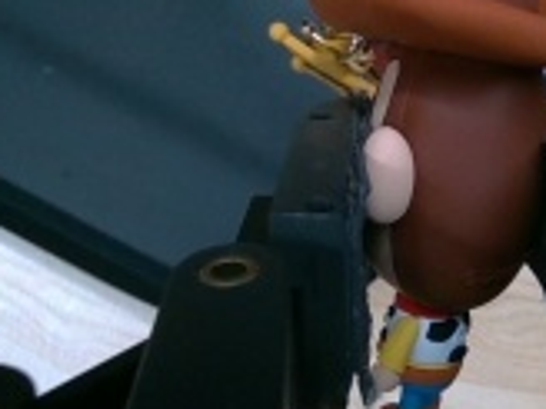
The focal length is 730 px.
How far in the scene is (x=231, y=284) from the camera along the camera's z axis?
7.3 centimetres

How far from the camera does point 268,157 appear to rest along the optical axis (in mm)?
310

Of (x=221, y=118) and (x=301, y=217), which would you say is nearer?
(x=301, y=217)

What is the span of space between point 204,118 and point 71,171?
0.06 meters

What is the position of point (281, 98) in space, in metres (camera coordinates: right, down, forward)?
(0.004, -0.045, 0.308)

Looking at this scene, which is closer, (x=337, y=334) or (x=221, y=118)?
(x=337, y=334)

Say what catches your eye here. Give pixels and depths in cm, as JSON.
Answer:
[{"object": "small cowboy figure keychain", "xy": [457, 171], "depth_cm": 8.9}]

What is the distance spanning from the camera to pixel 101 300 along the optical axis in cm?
31.9

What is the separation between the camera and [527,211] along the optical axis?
3.61 inches

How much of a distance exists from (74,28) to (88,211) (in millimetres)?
77

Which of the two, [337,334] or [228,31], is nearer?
[337,334]

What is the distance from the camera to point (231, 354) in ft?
0.21

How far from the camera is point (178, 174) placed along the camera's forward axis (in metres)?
0.31

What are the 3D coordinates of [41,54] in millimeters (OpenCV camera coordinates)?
(-95, -63, 316)

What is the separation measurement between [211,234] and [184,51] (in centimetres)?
7.8

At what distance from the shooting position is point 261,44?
0.31 meters

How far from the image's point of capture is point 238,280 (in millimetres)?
74

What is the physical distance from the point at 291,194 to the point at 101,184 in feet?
0.81
